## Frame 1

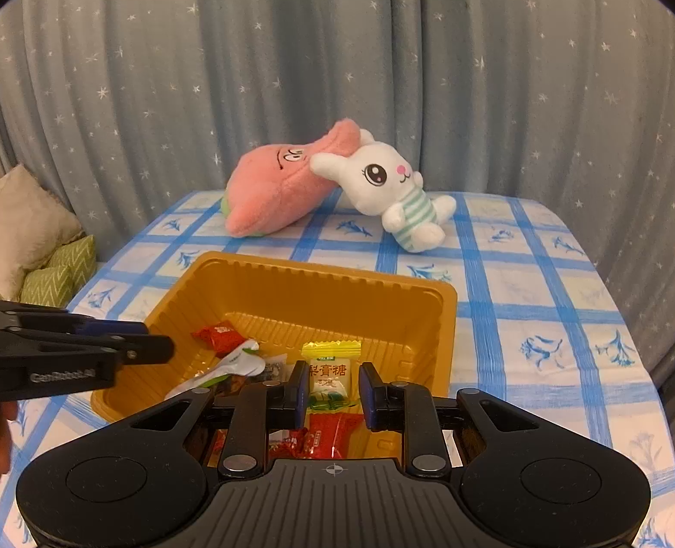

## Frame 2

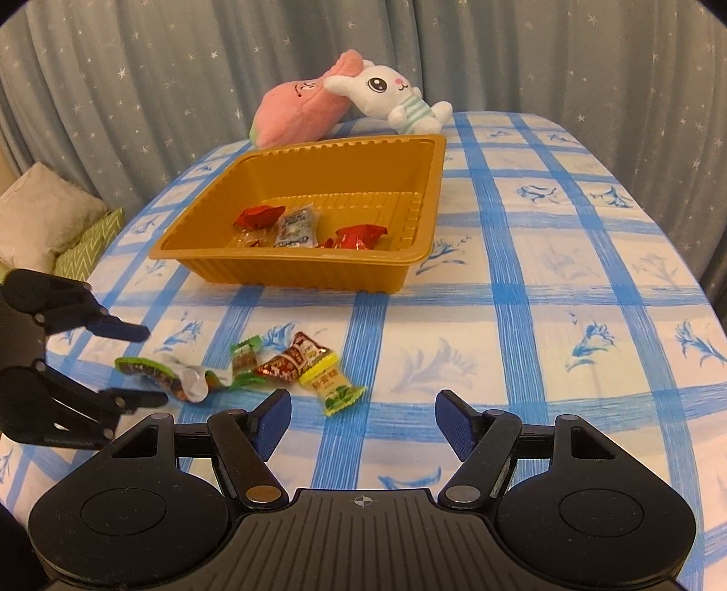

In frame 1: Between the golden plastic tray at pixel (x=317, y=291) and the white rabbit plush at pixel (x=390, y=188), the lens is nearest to the golden plastic tray.
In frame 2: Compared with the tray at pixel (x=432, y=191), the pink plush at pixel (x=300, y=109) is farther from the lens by 21.1 cm.
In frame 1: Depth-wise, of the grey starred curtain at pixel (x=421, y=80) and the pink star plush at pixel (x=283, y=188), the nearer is the pink star plush.
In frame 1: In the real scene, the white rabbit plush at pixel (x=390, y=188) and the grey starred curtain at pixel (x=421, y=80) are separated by 29.1 cm, point to point.
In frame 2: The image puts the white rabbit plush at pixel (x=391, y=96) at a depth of 42.1 cm.
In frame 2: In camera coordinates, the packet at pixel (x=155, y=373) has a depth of 23.0 cm.
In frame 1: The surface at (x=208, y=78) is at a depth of 55.7 cm.
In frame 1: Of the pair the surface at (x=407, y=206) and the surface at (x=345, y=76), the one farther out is the surface at (x=345, y=76).
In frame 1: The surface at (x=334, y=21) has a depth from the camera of 42.9 cm.
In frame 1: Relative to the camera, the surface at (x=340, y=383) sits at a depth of 13.3 cm.
